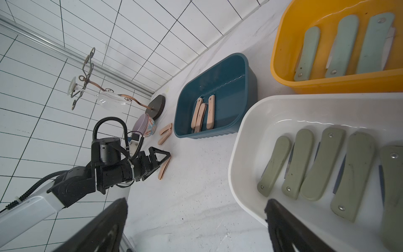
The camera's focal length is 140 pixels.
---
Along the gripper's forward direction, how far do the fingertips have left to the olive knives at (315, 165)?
91 mm
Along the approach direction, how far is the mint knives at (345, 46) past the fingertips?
173 mm
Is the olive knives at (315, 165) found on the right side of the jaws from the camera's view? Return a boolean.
True
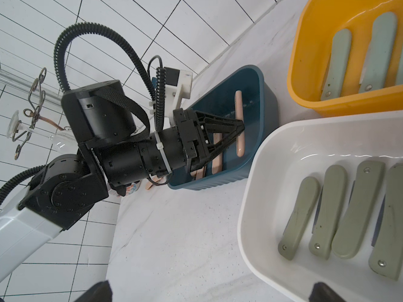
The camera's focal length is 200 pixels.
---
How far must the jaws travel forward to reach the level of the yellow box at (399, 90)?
113 mm
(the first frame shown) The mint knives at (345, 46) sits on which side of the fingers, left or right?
Right
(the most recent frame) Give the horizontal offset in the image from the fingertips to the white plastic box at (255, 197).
Right 56 mm
